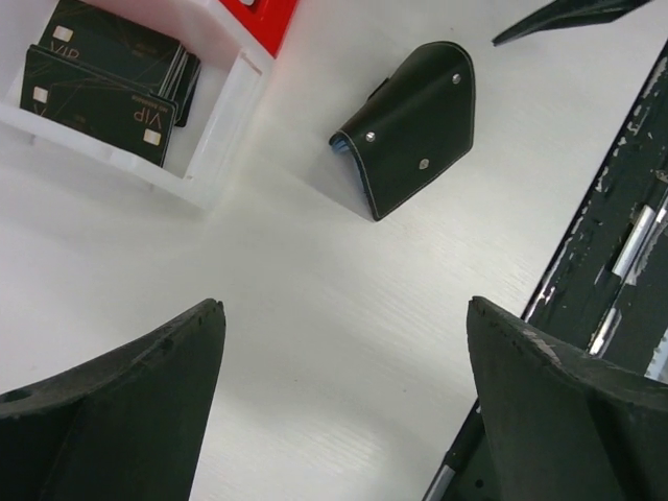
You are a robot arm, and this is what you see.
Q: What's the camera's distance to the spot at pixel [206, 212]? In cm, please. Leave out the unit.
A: 34
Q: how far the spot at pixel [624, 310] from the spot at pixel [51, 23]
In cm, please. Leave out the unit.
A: 49
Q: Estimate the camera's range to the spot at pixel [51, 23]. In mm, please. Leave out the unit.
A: 321
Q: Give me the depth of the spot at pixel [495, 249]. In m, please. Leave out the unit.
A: 0.36
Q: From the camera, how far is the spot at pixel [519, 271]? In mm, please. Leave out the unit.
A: 364
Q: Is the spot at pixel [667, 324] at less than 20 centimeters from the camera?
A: nope
